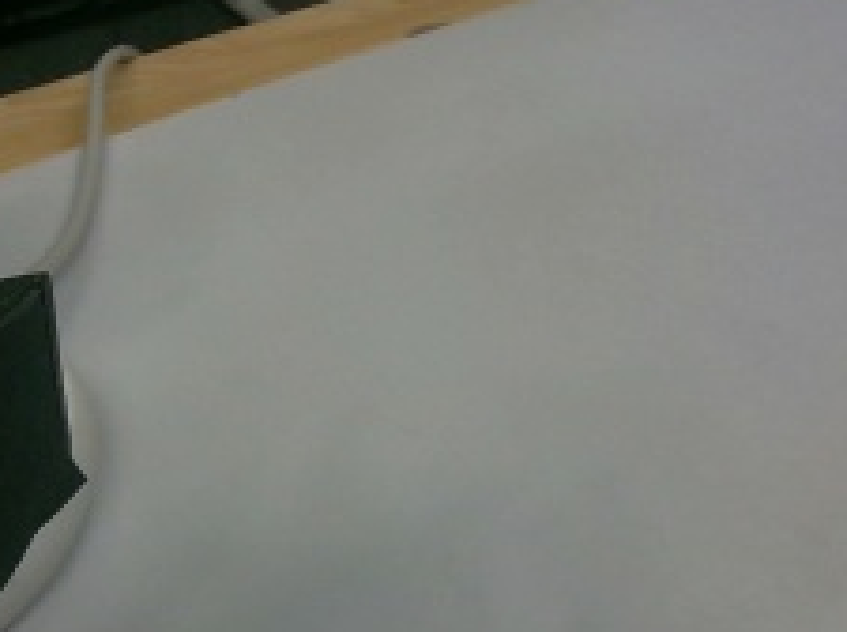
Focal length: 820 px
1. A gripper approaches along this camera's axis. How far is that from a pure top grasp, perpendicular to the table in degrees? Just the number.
45
